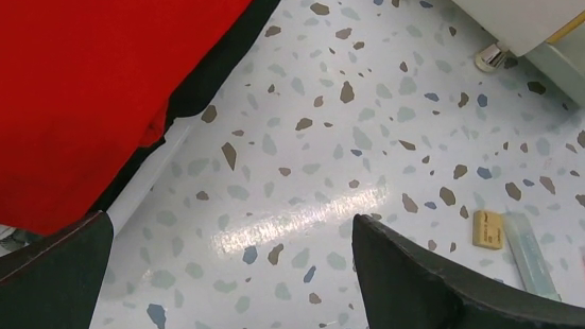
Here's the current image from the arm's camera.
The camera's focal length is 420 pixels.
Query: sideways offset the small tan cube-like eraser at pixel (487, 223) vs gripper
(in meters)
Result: Right: 0.224 m
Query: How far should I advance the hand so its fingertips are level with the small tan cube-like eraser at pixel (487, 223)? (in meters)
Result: 0.120 m
